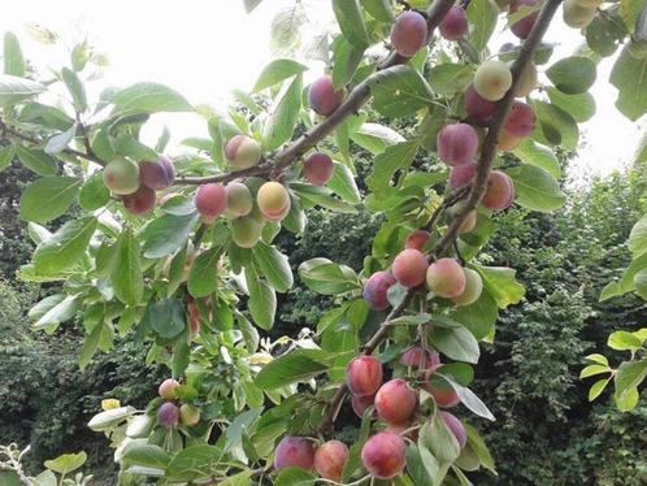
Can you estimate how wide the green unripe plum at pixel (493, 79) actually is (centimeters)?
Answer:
3.7 cm
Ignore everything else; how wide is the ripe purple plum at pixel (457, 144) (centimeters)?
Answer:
4.1 cm
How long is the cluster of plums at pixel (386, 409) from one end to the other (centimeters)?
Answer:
17.5 cm
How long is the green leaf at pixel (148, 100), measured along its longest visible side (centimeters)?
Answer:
8.3 cm
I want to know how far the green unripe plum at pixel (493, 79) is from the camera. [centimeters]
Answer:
86.2 cm
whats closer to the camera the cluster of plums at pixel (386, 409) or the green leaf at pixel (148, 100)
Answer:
The cluster of plums
